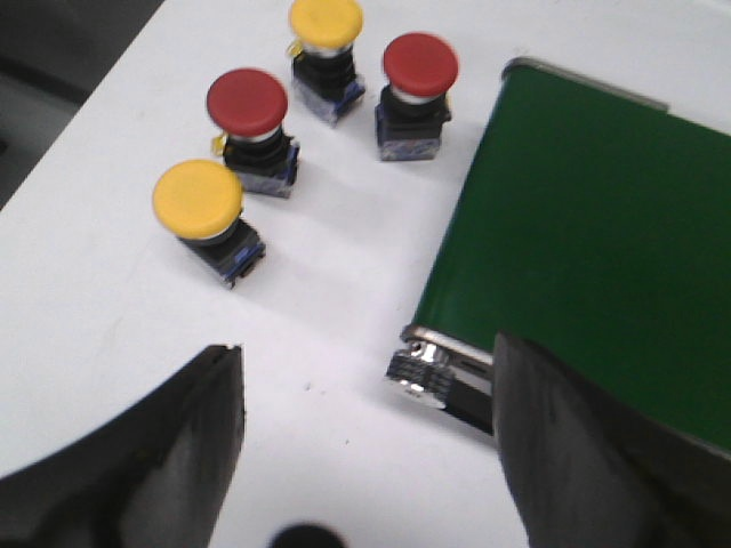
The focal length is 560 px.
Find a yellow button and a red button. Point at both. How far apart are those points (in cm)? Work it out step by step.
Yellow button: pixel (197, 196), depth ~ 24.5 cm
Red button: pixel (247, 99), depth ~ 26.6 cm
Gap across the image ~ 5.1 cm
Depth gap = 26.6 - 24.5 = 2.1 cm
Straight-line distance = sqrt(gap across the image**2 + depth gap**2) = sqrt(5.1**2 + 2.1**2) = 5.5 cm
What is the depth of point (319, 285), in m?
0.311
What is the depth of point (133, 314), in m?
0.301
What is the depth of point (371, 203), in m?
0.331
